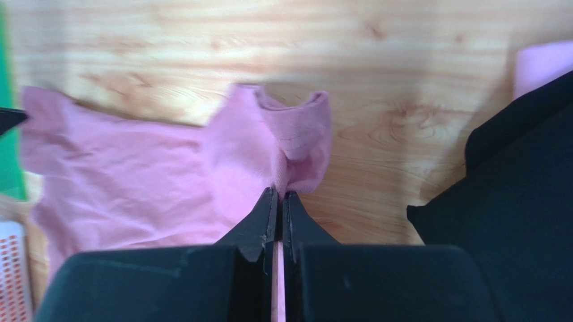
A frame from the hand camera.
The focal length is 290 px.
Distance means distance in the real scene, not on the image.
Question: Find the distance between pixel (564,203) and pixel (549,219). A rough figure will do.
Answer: It comes to 10 millimeters.

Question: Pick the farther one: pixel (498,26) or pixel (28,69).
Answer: Pixel (28,69) sits farther back.

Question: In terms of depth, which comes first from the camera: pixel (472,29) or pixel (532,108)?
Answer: Pixel (532,108) is nearer.

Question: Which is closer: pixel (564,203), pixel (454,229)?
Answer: Should be pixel (564,203).

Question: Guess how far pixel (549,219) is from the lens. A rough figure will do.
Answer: Its depth is about 137 millimeters.

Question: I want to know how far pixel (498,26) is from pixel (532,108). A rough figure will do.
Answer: That's roughly 66 millimeters.

